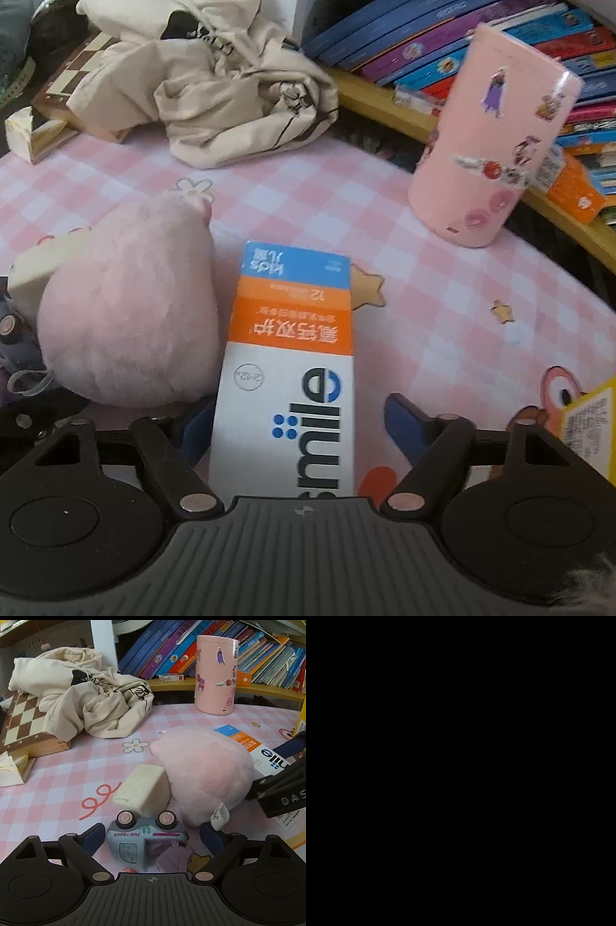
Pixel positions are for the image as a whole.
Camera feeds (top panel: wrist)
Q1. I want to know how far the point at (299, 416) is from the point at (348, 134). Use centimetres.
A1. about 29.9 cm

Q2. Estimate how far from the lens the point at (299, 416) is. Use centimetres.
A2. about 12.5 cm

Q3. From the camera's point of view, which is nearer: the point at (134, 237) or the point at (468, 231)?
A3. the point at (134, 237)

